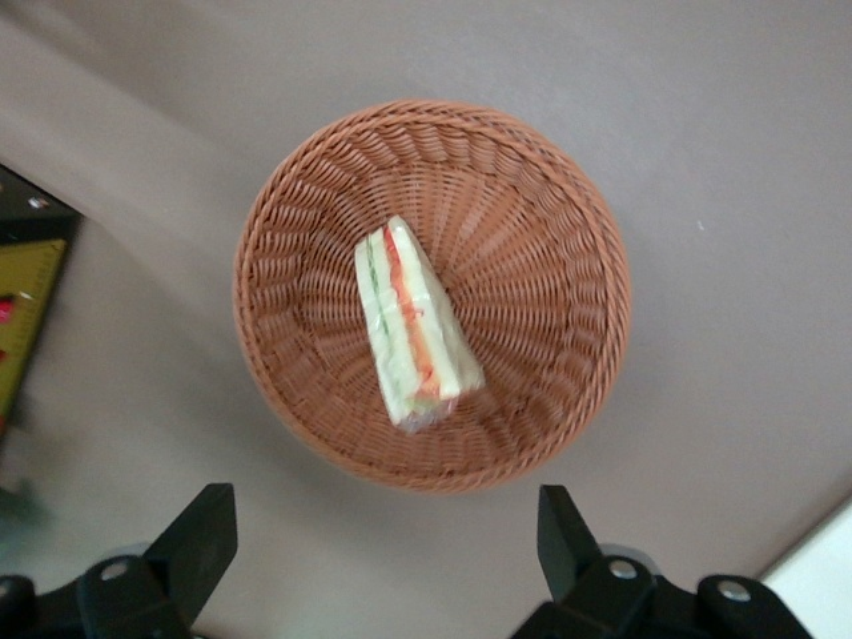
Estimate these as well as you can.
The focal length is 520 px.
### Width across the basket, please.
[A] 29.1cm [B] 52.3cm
A

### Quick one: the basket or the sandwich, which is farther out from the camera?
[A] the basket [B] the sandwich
A

